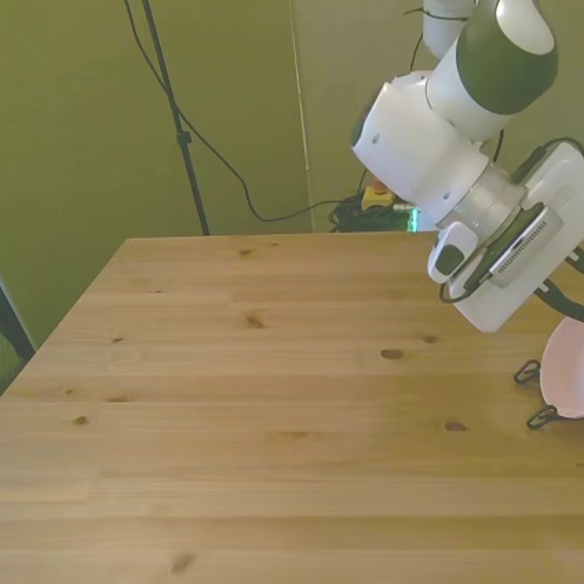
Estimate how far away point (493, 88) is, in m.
0.49
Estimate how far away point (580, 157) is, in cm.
53.7
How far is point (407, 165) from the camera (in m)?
0.52
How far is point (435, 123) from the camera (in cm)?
52.6
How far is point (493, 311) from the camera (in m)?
0.57
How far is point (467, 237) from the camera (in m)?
0.53
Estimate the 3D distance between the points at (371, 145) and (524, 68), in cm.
15.3
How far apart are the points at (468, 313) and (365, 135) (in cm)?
21.1
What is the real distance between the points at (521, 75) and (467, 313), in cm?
23.7
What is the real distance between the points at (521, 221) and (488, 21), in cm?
18.6
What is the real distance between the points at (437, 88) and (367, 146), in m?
0.10
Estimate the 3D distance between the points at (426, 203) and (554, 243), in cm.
13.5
